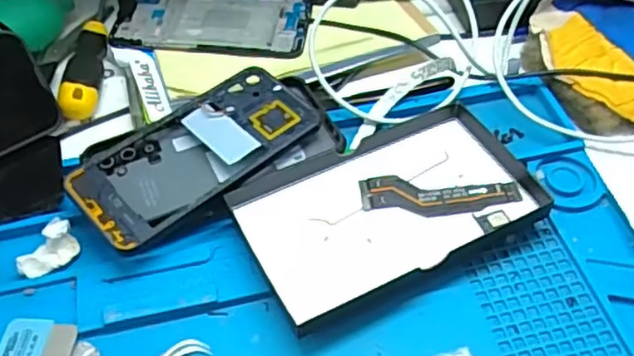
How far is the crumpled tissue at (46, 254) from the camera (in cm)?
40.1
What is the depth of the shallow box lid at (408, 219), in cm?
41.4
